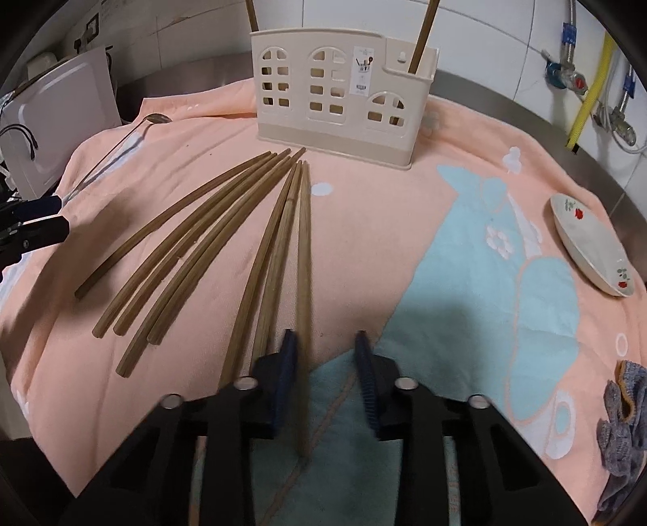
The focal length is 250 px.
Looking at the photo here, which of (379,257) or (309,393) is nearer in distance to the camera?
(309,393)

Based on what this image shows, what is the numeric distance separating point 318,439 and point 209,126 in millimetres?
399

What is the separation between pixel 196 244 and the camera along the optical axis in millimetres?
164

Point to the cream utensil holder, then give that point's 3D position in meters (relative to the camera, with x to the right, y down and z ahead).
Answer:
(336,97), at (0.013, -0.174, 0.200)

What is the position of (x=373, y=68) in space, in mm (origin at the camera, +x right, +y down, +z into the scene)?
(46, -186, 163)

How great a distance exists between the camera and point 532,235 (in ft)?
0.658

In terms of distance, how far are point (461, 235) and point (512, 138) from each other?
0.759ft

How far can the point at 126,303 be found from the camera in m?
0.132

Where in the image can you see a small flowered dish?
(590, 247)

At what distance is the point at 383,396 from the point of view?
0.074 meters

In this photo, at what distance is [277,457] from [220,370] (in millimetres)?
52

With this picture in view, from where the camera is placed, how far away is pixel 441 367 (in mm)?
120

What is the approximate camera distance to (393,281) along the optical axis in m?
0.154

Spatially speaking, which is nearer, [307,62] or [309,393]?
[309,393]

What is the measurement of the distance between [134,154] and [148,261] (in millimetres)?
265

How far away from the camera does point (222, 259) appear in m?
0.156

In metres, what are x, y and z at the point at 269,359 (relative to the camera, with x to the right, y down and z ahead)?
(-0.021, 0.034, 0.094)

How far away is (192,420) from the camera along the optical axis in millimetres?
61

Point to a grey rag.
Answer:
(623, 425)

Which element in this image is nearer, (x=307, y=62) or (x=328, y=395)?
(x=328, y=395)
